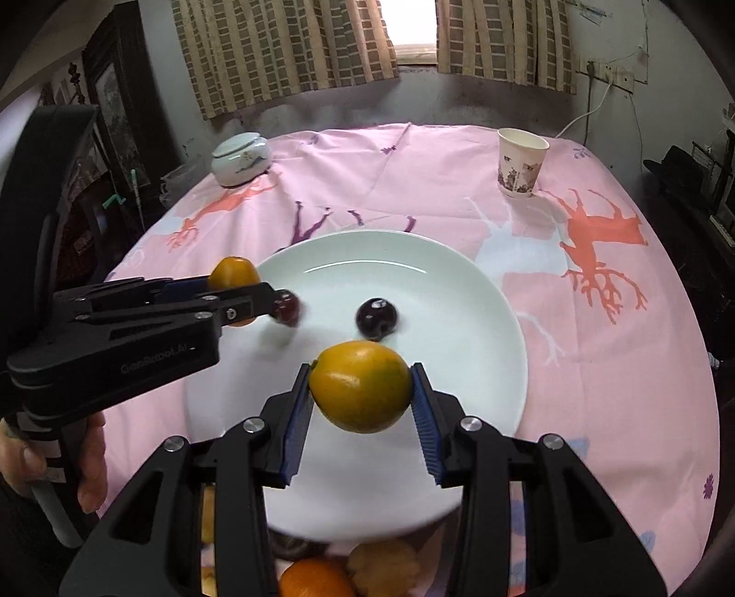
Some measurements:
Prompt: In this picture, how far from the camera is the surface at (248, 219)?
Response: 0.385 metres.

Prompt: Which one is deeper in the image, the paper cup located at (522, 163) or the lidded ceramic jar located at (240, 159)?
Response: The lidded ceramic jar.

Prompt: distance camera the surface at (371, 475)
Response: 0.157 metres.

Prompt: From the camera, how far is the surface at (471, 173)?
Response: 0.380 metres.

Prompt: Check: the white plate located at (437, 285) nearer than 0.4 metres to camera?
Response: Yes.

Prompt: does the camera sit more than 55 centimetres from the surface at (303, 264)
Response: No.

